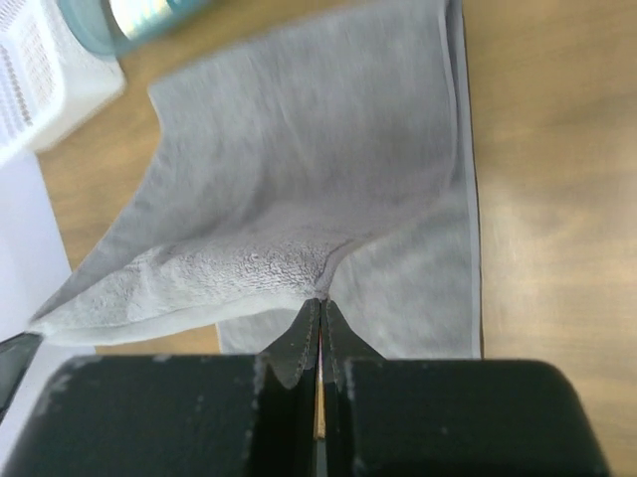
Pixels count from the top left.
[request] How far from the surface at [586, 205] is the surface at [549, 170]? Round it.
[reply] approx 4 centimetres
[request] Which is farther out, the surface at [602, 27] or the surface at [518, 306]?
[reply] The surface at [518, 306], I'd say.
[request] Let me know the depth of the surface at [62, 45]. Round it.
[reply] Close to 42 centimetres.
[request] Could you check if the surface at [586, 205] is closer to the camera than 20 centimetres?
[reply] no
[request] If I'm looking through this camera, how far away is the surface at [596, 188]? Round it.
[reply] Looks like 28 centimetres.
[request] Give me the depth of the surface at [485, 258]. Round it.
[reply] About 34 centimetres.
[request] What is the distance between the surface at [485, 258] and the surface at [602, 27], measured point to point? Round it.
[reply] About 19 centimetres.
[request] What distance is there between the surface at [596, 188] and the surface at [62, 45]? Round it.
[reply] Approximately 55 centimetres.
